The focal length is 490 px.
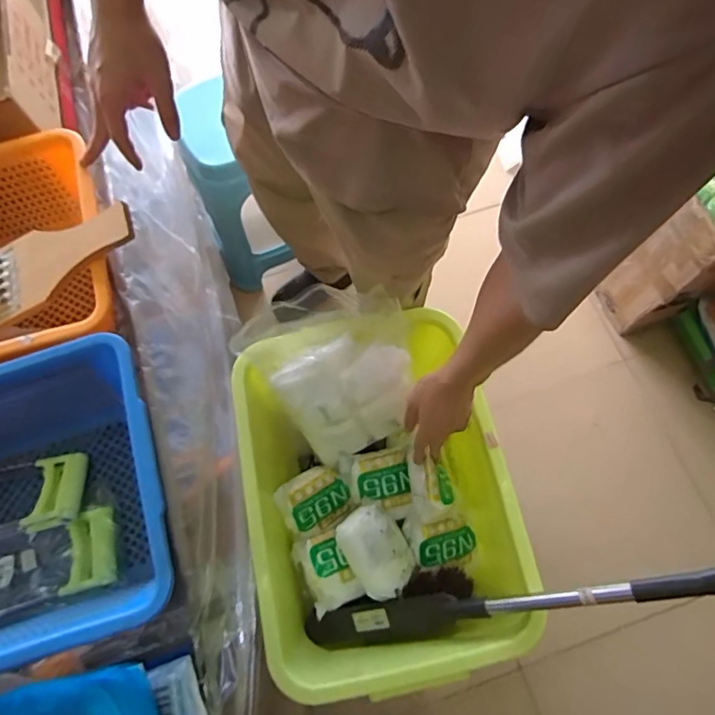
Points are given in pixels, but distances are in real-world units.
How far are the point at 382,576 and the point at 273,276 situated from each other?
952 millimetres

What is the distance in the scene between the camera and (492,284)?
0.507m

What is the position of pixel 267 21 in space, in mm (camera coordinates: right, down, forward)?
(-73, -272, 395)

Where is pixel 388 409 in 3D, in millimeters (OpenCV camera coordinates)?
(48, 81, 766)

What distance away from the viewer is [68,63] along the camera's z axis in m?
0.842

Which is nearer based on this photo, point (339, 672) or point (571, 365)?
point (339, 672)

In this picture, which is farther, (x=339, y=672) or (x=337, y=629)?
(x=337, y=629)

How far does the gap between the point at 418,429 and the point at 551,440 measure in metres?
0.875

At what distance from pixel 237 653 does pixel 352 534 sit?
21.8 centimetres

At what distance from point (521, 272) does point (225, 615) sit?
20.46 inches

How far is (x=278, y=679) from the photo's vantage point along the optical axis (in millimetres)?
626

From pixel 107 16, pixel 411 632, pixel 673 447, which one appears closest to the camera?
pixel 107 16

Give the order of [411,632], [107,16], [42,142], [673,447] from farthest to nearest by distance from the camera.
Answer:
[673,447], [411,632], [42,142], [107,16]

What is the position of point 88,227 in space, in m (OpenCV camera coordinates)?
(-0.299, -0.145, 0.544)

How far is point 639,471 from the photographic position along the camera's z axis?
1.374 meters

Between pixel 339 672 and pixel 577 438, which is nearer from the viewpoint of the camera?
pixel 339 672

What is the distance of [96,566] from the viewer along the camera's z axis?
0.535m

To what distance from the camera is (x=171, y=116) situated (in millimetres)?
556

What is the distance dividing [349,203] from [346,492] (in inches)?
18.70

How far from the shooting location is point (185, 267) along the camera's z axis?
90.9 cm

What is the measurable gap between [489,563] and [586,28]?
0.815 metres

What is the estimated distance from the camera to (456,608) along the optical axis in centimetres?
71.0

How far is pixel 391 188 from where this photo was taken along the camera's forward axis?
559 millimetres
